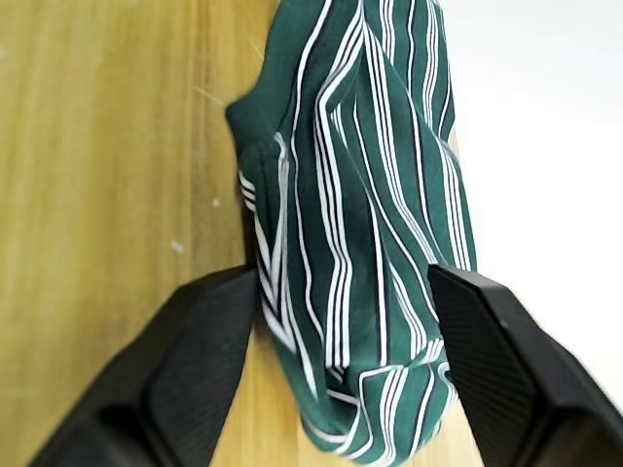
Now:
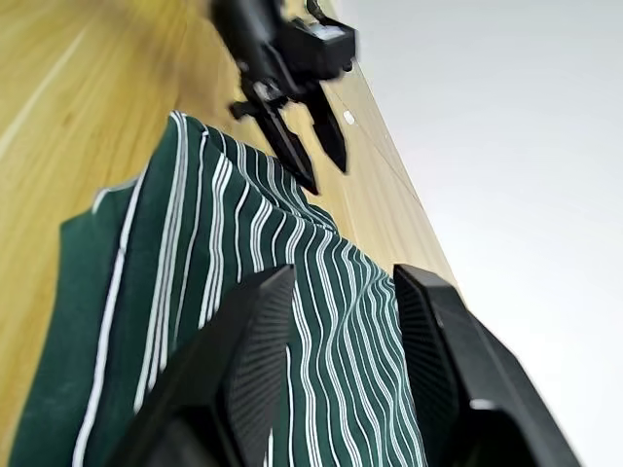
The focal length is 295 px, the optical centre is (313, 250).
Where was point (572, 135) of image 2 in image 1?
out of view
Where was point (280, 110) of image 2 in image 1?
out of view
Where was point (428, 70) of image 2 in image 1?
out of view
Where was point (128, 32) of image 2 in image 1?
out of view
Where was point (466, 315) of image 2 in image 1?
on the gripper
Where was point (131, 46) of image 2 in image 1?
out of view
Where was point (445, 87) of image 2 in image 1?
out of view
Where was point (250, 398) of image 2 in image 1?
on the gripper
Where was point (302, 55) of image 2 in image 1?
out of view
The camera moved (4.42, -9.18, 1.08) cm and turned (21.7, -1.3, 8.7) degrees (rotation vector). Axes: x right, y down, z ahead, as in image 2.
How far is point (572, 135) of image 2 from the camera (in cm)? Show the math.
Match in image 1: out of view, so can't triangulate
Depth ≈ 62.3 cm
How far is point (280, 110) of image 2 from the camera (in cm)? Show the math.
Match in image 1: out of view, so can't triangulate
Depth ≈ 25.1 cm
